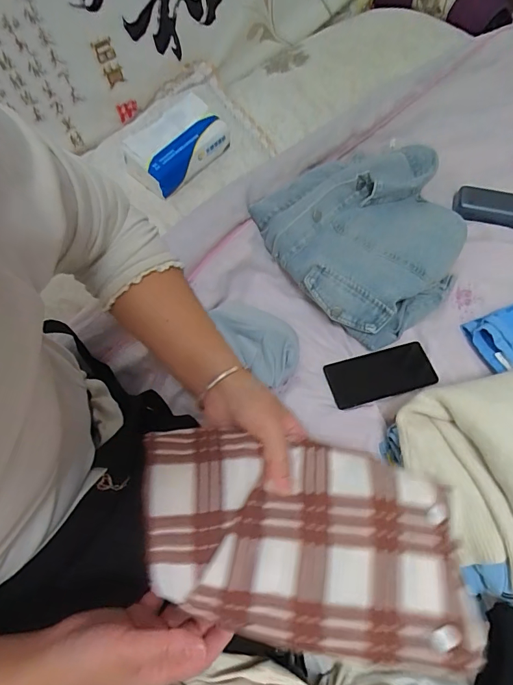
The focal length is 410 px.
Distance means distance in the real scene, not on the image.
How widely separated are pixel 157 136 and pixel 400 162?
0.424m

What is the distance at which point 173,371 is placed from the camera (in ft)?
1.231

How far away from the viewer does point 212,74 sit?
80.6cm

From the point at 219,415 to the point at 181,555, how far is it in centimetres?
11.2

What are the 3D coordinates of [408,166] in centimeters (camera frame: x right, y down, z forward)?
(27.0, -31.3, 72.5)

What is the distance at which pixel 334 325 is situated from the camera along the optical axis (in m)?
0.668

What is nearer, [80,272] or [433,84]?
[80,272]

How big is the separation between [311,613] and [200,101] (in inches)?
29.71

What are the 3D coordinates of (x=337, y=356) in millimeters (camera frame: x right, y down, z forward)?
(130, 22, 656)

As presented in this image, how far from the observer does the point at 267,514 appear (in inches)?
12.57

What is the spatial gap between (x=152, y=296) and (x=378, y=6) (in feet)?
3.310

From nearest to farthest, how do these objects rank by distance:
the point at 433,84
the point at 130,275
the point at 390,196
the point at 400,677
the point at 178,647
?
1. the point at 178,647
2. the point at 130,275
3. the point at 400,677
4. the point at 390,196
5. the point at 433,84

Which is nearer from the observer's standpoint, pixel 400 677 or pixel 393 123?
pixel 400 677

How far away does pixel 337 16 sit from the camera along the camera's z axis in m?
0.902

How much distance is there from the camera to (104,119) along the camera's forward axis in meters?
0.729

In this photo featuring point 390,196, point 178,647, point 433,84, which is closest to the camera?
point 178,647

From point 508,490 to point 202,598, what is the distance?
14.09 inches

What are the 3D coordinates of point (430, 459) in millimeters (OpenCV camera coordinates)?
(217, 146, 506)

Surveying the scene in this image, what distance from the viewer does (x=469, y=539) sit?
0.471m

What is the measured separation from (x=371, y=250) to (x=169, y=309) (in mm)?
399

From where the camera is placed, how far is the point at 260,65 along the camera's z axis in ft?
2.730

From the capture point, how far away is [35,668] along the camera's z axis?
285 millimetres

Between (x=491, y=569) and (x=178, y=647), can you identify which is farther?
(x=491, y=569)
